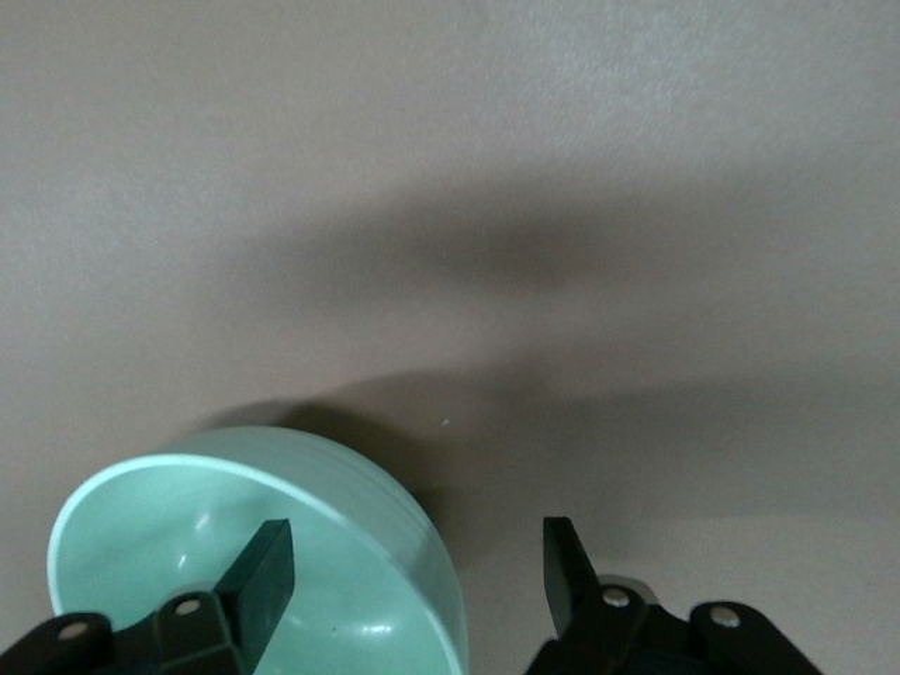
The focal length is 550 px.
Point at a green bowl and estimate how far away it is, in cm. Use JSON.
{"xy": [158, 526], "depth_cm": 18.9}
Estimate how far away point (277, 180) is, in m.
0.164
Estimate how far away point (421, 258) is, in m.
0.162
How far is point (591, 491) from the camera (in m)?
0.174
